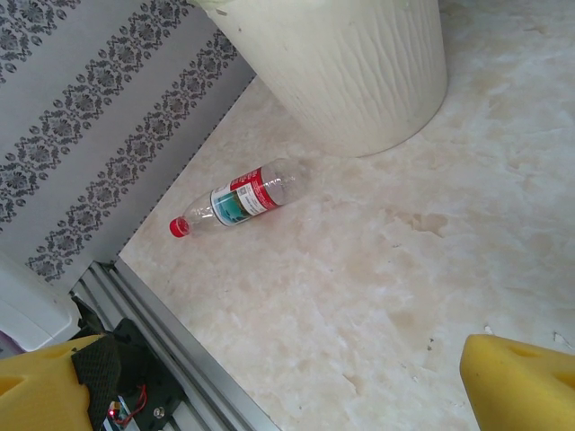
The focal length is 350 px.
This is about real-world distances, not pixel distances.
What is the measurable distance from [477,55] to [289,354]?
0.475 m

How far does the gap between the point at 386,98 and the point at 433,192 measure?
0.124m

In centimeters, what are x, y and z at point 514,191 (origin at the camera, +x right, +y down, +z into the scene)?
(24.0, -2.9, 37.1)

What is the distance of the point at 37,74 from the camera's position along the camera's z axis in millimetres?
578

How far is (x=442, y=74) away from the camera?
0.447 metres

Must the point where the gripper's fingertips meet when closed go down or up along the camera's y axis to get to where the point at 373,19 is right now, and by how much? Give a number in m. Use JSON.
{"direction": "up", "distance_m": 0.225}

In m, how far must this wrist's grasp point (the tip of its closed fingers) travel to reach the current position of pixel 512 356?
0.051

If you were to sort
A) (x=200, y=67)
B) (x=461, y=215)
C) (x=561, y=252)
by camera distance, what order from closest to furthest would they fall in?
(x=561, y=252), (x=461, y=215), (x=200, y=67)

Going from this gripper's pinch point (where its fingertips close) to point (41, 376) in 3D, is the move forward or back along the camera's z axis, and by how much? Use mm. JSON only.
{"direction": "back", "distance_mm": 25}

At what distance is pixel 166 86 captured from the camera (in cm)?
72.5

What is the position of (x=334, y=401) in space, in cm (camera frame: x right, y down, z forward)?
(4.8, 18.5, 35.7)

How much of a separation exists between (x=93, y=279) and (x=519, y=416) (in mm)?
770

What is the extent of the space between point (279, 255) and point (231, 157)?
0.264m

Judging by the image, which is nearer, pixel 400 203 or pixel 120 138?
pixel 400 203

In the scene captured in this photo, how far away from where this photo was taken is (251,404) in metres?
0.405

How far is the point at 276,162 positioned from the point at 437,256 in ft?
0.880

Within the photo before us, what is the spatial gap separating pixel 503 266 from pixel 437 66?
0.814ft

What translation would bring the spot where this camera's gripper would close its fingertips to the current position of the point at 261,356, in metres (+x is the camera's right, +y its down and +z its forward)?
(-0.032, 0.129, 0.331)

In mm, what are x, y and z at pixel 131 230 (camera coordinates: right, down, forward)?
(-340, 24, 768)

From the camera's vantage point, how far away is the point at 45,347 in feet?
1.286

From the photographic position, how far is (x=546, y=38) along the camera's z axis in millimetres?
446

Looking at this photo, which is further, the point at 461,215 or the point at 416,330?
the point at 461,215

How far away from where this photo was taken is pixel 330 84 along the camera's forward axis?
1.291ft

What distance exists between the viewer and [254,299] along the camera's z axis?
18.62 inches

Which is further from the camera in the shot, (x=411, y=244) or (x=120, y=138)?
(x=120, y=138)

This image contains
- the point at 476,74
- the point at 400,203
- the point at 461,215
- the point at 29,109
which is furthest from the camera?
the point at 29,109

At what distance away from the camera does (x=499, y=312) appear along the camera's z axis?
323 millimetres
